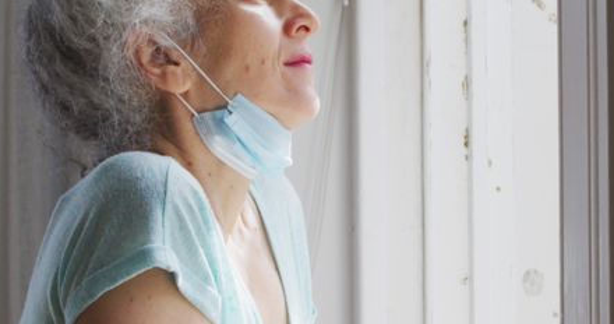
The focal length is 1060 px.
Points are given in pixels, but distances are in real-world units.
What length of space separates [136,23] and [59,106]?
147 millimetres

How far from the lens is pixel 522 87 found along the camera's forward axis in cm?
143

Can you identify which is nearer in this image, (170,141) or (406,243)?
(170,141)

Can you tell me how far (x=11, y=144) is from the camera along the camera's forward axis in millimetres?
2049

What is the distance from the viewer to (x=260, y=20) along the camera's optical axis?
3.59 ft

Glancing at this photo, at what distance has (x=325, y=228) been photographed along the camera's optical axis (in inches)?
58.8

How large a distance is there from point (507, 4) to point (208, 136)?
0.54m

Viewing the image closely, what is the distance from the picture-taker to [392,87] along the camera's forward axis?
4.86ft

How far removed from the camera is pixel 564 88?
2.32 ft

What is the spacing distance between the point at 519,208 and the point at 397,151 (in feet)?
0.62

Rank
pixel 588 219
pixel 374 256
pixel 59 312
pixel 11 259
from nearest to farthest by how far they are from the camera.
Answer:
pixel 588 219, pixel 59 312, pixel 374 256, pixel 11 259

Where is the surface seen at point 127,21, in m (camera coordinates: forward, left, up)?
(1.09, 0.17, 0.14)

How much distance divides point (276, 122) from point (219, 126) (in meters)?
0.06

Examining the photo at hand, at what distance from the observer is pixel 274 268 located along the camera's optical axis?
1172 millimetres

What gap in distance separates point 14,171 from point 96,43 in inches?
39.0

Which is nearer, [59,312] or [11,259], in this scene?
[59,312]

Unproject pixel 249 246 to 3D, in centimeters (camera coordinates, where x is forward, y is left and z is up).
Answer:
(117, 6, -9)

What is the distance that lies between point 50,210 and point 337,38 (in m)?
0.80

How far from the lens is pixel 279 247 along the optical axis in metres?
1.19

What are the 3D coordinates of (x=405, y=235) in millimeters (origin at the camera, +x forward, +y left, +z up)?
(1480, -136, -102)

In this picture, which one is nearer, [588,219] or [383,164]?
[588,219]

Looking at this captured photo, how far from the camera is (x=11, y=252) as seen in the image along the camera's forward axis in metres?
2.03

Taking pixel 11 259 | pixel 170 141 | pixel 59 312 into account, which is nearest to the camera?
pixel 59 312
